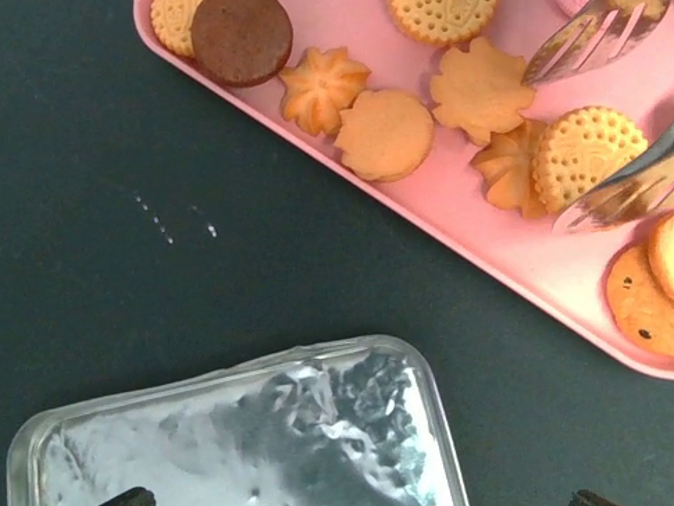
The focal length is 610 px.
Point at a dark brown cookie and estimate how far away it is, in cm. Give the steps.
Location: (241, 28)
Edge pixels: (192, 42), (291, 28)
Size in the image = sqrt((291 - 192)**2 + (42 - 28)**2) = 100 px
Actual size ~ 4.3 cm
Distance from the camera = focal length * actual size / size in the image = 610 * 4.3 / 100 = 26.2 cm
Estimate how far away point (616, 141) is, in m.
0.22
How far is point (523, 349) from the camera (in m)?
0.23
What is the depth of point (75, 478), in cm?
25.4
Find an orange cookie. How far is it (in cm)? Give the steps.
Location: (481, 95)
Edge pixels: (439, 68), (521, 112)
Size in the image = sqrt((521 - 439)**2 + (112 - 68)**2) = 93 px
Actual size ~ 3.8 cm
Distance from the camera = focal length * actual size / size in the image = 610 * 3.8 / 93 = 24.9 cm
